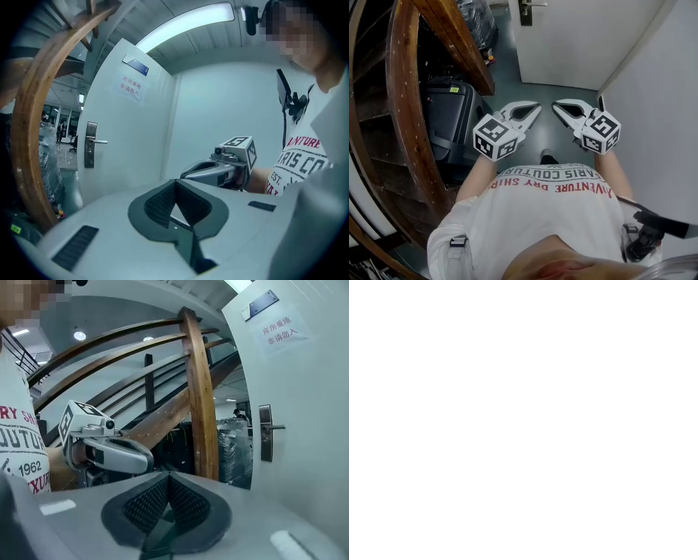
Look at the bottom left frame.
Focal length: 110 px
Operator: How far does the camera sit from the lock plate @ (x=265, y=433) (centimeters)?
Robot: Around 41.6 centimeters
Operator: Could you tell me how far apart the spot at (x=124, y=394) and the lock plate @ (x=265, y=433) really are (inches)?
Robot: Around 97.8 inches
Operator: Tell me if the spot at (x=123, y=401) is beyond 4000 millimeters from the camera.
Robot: No
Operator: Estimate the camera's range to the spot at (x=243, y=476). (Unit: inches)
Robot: Around 47.4 inches
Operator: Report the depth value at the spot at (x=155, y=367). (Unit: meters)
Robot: Around 0.821 meters
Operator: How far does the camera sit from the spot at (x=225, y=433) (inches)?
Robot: Around 46.3 inches
